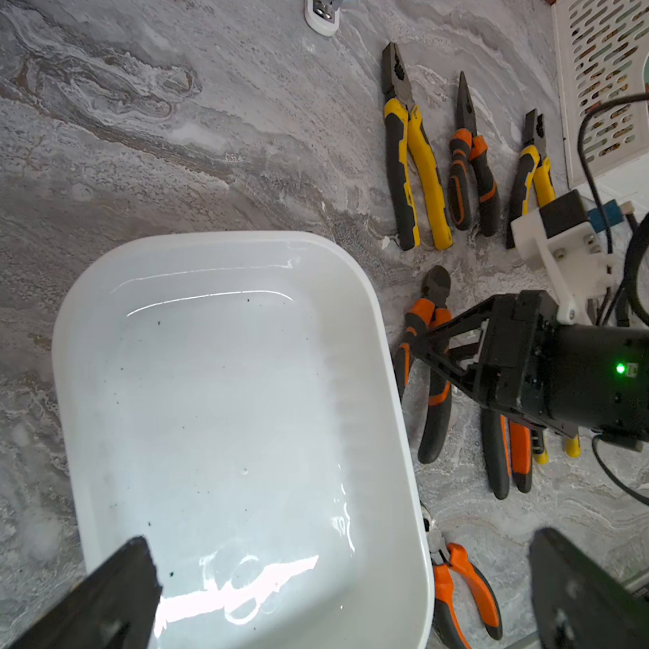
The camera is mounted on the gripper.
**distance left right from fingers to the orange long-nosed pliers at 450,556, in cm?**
Right: 8.4 cm.

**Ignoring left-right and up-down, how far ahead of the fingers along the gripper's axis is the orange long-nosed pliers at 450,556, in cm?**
13.2 cm.

